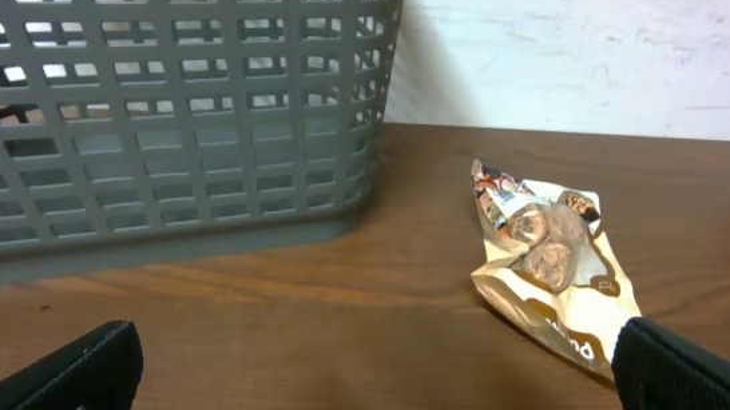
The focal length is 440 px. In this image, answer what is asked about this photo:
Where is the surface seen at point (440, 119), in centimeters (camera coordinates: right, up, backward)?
(10.9, 12.3, -61.7)

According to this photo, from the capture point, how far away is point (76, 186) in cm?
29.2

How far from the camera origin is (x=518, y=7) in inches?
20.78

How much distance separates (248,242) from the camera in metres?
0.373

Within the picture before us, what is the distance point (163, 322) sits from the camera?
0.315 meters

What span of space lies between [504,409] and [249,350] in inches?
6.65

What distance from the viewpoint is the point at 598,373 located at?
0.924 feet

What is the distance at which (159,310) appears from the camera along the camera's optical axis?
0.323m

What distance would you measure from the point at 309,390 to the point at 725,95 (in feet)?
2.159

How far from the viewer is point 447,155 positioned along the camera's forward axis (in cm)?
54.2

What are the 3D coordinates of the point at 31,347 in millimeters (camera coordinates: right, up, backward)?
(-221, -95, -295)

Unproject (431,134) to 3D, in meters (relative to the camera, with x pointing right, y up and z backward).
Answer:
(0.091, 0.097, -0.591)

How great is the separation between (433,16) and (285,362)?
44.8cm

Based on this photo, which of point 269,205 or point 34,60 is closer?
point 34,60

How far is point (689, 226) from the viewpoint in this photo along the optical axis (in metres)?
0.424

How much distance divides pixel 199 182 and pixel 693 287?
1.329 ft

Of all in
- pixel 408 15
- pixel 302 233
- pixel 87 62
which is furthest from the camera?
pixel 408 15

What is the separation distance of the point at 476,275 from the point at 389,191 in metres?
0.199

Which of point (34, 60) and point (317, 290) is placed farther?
point (317, 290)

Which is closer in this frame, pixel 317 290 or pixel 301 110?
pixel 301 110

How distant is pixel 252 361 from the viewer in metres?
0.289

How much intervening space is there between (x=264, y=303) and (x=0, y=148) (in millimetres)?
190

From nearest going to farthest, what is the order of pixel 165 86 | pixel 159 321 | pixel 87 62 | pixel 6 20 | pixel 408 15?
pixel 6 20 < pixel 87 62 < pixel 165 86 < pixel 159 321 < pixel 408 15
